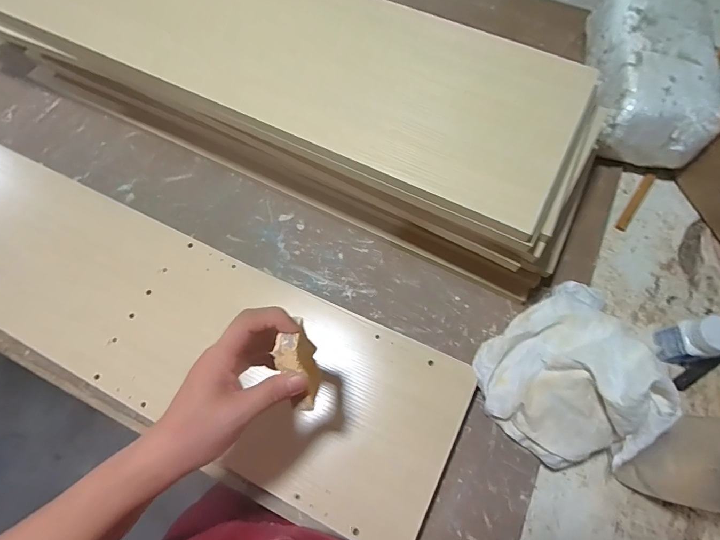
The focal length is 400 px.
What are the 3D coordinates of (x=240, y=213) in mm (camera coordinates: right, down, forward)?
(-163, -76, 550)

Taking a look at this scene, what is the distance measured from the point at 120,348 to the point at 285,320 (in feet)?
0.931

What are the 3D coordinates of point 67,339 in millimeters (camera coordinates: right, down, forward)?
(-348, 83, 473)

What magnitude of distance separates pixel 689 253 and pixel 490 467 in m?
0.388

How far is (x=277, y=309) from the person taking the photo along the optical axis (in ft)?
0.942

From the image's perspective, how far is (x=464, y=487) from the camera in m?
0.419

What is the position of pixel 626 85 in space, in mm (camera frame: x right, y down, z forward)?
(316, -218, 490)

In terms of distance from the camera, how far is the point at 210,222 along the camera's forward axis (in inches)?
21.53

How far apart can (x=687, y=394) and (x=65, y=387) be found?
73.9 centimetres

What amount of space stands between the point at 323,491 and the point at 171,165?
477 millimetres

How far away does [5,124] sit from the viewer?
0.624 meters

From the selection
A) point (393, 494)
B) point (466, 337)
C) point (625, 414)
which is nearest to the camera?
point (625, 414)

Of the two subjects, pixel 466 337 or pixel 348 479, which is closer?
pixel 348 479

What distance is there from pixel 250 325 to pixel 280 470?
21.4 cm

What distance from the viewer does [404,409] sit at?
42.5 cm

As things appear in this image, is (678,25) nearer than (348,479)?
No

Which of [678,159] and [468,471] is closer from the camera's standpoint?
[468,471]

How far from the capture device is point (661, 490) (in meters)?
0.393

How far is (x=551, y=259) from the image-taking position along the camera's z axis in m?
0.461

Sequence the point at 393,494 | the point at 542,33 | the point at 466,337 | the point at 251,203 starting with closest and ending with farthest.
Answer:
the point at 393,494 → the point at 466,337 → the point at 251,203 → the point at 542,33

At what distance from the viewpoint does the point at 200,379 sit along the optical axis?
0.276m

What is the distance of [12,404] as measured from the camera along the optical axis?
143.4cm

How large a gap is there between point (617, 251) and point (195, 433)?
541 mm
